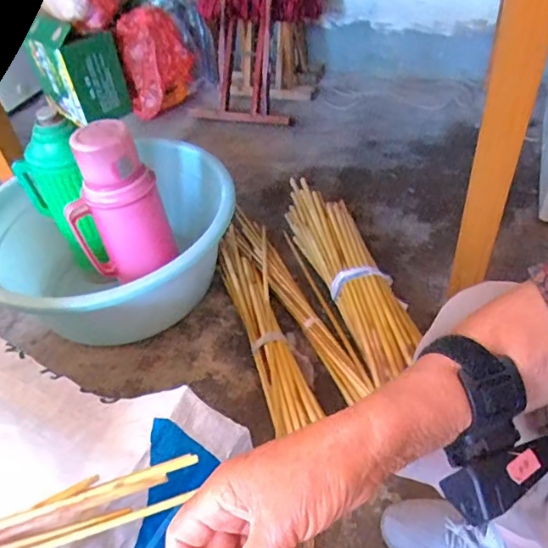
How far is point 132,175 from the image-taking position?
0.756 meters

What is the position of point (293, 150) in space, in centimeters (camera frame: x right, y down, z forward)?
(5.0, -32.1, 129.8)

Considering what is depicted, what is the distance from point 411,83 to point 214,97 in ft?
1.837

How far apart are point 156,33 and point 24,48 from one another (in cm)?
38.6

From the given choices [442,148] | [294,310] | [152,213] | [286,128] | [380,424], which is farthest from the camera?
[286,128]

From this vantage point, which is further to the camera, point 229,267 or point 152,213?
point 229,267

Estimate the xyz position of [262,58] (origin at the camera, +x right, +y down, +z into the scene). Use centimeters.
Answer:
(-3.1, -57.7, 134.1)

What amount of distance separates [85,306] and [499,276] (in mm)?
710

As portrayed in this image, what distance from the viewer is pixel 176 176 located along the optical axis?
103.8 cm

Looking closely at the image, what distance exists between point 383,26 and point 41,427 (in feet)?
4.207

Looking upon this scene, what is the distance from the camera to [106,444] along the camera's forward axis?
49.6 centimetres

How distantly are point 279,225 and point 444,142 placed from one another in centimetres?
45.4

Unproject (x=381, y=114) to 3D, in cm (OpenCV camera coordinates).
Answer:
(28.0, -41.8, 130.6)

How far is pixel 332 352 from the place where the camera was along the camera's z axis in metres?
0.812

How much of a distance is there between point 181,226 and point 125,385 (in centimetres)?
36.6

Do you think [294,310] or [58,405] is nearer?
[58,405]

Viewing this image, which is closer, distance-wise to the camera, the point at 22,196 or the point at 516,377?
the point at 516,377

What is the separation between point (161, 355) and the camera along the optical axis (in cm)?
88.8

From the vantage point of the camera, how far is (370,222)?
1046mm

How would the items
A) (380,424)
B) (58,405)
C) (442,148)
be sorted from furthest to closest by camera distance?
(442,148)
(58,405)
(380,424)

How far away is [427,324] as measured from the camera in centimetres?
91.9

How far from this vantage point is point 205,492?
0.266m

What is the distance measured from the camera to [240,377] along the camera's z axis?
850mm
